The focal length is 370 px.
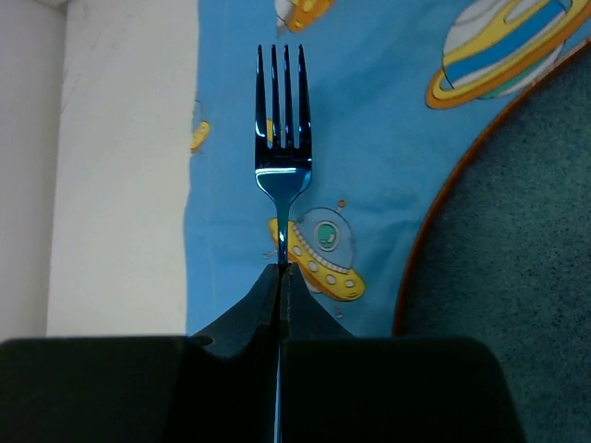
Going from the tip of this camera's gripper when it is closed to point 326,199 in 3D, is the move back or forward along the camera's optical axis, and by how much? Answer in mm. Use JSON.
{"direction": "forward", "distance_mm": 20}

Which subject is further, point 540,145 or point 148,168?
point 148,168

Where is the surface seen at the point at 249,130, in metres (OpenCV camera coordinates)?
(-0.027, -0.053, 0.206)

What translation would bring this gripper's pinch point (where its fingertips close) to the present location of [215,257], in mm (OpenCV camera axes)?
(-44, 1, 70)

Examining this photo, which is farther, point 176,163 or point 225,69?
point 176,163

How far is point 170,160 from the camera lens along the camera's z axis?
0.257 meters

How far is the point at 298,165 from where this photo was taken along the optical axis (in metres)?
0.149

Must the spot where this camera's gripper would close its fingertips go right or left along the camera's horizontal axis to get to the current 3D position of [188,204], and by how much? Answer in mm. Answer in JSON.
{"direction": "left", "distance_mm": 66}

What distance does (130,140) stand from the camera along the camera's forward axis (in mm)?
296

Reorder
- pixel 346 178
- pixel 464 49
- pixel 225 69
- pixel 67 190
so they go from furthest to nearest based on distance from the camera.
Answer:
pixel 67 190
pixel 225 69
pixel 346 178
pixel 464 49

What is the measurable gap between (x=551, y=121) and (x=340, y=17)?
0.106 metres

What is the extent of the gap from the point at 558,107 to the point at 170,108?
0.232 m

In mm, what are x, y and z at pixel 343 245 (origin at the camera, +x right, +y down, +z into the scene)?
(20, 9, 162)

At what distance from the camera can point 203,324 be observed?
22.4cm

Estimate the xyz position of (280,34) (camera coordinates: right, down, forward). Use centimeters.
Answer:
(-0.9, -10.2, 19.5)

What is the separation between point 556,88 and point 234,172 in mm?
155

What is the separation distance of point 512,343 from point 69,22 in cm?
50.1

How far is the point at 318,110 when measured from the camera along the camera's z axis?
0.573 feet

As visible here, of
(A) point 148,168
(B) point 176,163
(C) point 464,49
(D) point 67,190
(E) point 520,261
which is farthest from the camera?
(D) point 67,190

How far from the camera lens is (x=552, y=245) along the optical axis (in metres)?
0.105

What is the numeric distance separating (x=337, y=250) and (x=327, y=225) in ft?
0.042

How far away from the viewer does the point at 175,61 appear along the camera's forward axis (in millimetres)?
260

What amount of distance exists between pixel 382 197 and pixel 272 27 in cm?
11.8

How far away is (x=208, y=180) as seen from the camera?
228mm

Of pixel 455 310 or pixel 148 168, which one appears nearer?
pixel 455 310

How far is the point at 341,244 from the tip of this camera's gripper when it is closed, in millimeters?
30

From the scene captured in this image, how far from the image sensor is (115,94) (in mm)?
318
